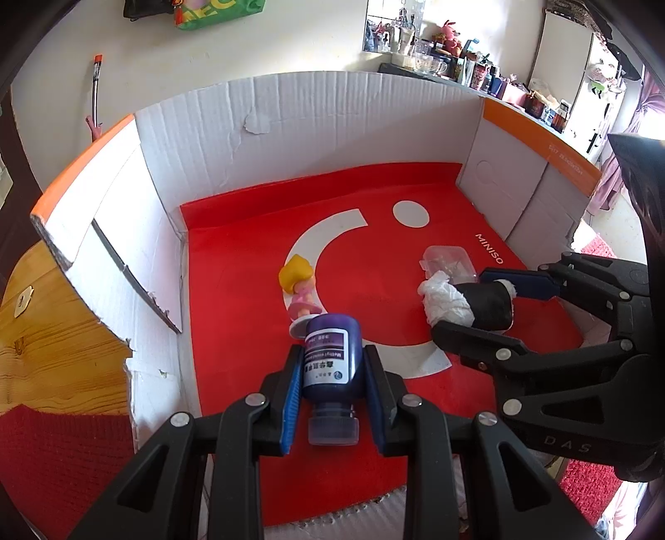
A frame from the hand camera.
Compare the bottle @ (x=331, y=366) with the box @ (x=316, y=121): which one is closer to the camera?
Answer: the bottle
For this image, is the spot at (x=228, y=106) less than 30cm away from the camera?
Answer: yes
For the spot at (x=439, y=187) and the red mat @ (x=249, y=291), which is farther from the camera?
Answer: the spot at (x=439, y=187)
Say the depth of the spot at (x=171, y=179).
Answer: roughly 13.6cm
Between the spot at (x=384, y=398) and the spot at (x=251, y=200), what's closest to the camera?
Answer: the spot at (x=384, y=398)
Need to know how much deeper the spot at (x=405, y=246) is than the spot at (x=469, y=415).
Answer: roughly 7.1cm
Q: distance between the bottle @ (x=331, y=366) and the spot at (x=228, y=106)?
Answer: roughly 16.0cm
